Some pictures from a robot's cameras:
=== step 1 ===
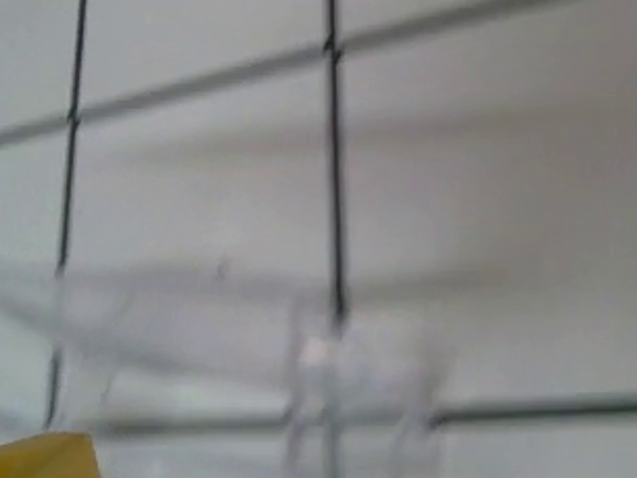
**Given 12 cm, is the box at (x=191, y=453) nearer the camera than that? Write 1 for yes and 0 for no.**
0

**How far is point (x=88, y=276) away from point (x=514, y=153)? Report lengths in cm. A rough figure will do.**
14 cm

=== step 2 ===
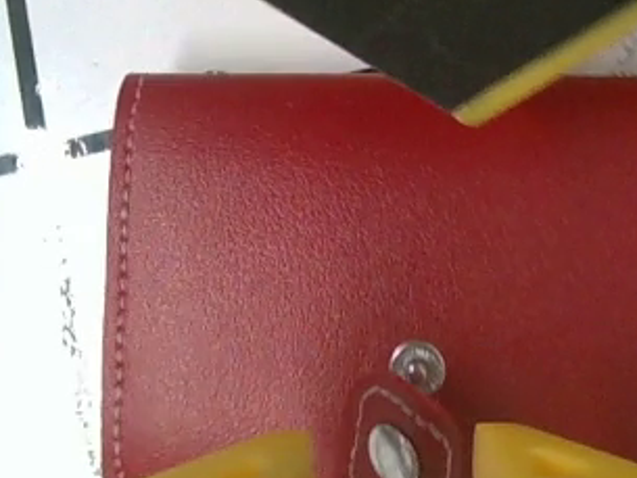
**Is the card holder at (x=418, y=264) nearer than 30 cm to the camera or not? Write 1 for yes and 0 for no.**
1

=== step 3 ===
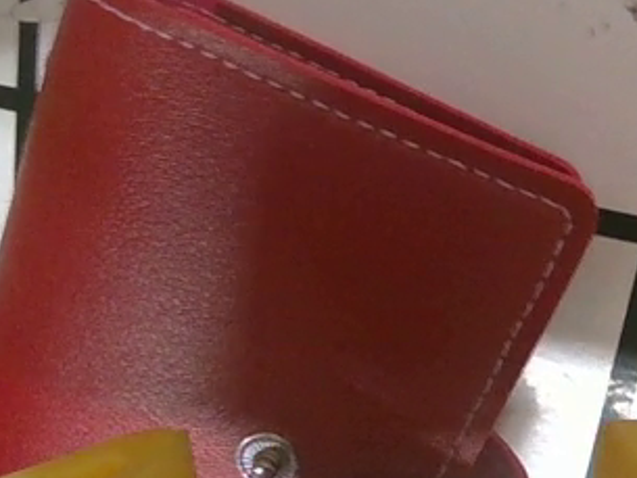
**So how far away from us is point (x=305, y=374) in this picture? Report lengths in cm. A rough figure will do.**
11 cm

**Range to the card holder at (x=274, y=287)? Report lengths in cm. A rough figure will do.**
10 cm

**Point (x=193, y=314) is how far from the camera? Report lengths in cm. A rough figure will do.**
11 cm

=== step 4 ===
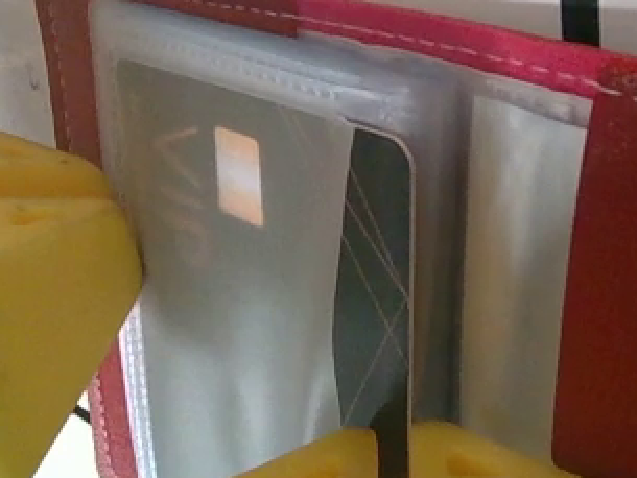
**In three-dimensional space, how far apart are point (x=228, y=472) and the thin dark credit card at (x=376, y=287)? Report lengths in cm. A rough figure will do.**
5 cm

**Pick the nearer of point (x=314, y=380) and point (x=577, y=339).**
point (x=577, y=339)

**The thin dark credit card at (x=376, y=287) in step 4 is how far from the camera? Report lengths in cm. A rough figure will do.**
9 cm

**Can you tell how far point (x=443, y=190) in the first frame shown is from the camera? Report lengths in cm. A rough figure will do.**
20 cm

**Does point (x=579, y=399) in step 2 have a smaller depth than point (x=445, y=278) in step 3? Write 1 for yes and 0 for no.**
0

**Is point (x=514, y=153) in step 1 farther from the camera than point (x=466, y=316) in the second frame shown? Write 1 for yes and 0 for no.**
1

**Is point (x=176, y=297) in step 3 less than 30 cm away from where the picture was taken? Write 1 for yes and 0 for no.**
1

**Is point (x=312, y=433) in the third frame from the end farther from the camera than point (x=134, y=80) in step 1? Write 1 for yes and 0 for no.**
0

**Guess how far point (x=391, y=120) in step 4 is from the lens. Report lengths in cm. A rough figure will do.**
8 cm

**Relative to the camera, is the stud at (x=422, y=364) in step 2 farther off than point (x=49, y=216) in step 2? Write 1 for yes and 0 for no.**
0

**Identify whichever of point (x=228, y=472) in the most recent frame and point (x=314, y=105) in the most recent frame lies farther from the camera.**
point (x=228, y=472) in the most recent frame

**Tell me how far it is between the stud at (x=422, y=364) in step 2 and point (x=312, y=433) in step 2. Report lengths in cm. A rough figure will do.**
2 cm

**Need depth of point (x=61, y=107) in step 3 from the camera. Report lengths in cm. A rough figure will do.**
11 cm

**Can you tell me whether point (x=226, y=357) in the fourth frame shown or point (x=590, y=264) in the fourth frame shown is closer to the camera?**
point (x=590, y=264) in the fourth frame shown

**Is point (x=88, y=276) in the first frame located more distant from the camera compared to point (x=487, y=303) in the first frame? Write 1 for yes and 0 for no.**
1

